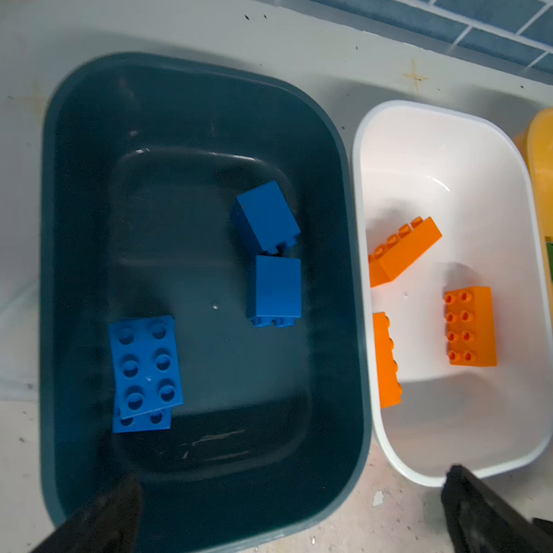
Q1. If the camera turned toward the white tub at <456, 119> and badly overshot, from which edge of the view would the white tub at <456, 119> leave, right or left?
(A) right
(B) left
A1. (B) left

Q2. If the blue bricks were pushed a little toward the right edge of the frame, would it get farther from the centre?
(A) yes
(B) no
A2. (B) no

